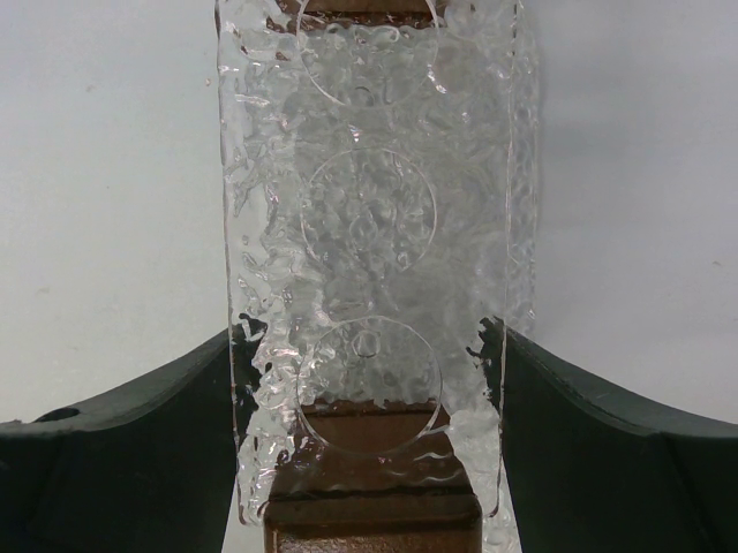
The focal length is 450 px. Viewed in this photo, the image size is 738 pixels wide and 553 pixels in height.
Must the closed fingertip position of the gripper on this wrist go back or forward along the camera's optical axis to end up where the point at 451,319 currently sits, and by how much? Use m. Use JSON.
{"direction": "back", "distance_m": 0.036}

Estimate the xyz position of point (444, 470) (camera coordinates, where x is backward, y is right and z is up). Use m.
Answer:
(-0.113, 0.018, -0.048)

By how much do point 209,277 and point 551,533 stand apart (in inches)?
6.06

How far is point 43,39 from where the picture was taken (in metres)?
0.176

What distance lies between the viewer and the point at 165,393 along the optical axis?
3.42 inches

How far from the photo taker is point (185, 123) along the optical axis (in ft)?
0.597

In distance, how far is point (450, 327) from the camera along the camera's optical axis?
11.3 cm

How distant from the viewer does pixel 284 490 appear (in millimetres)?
110

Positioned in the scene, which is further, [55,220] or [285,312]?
[55,220]

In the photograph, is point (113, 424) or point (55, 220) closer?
point (113, 424)

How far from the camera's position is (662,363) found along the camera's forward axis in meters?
0.202

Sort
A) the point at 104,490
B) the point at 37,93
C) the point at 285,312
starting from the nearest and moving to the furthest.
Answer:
the point at 104,490
the point at 285,312
the point at 37,93

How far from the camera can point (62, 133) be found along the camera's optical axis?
18.1 centimetres

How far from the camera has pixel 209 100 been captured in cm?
18.1

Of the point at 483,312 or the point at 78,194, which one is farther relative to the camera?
the point at 78,194

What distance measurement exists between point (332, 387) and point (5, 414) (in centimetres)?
17.6

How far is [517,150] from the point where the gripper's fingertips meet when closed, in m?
0.100

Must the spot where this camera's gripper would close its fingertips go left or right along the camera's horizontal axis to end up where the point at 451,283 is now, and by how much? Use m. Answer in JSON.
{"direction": "right", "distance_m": 0.020}

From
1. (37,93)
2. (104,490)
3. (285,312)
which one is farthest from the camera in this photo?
(37,93)

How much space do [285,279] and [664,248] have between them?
0.565 ft

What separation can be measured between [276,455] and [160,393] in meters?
0.037

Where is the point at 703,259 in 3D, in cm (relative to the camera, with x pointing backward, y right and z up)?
(-19.6, 14.5, 0.8)

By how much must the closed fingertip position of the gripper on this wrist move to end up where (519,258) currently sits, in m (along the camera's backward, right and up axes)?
(-0.043, 0.063, 0.025)

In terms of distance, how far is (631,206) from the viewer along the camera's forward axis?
0.631ft

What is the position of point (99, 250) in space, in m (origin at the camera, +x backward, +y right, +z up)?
(-0.187, -0.115, 0.012)
